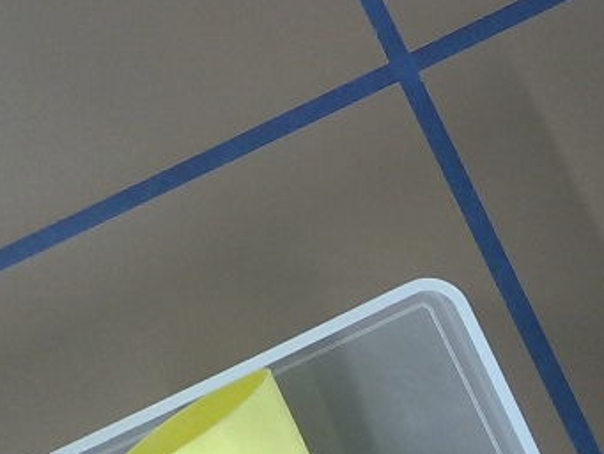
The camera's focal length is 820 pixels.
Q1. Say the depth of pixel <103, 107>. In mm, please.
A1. The z-distance from the camera to pixel <103, 107> is 398 mm.

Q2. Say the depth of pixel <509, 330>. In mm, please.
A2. The z-distance from the camera to pixel <509, 330> is 369 mm.

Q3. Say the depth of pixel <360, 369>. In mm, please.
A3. The z-distance from the camera to pixel <360, 369> is 379 mm.

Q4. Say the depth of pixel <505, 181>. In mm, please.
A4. The z-distance from the camera to pixel <505, 181> is 370 mm.

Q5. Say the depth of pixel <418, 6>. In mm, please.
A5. The z-distance from the camera to pixel <418, 6> is 376 mm.

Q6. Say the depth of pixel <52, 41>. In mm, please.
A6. The z-distance from the camera to pixel <52, 41> is 402 mm.

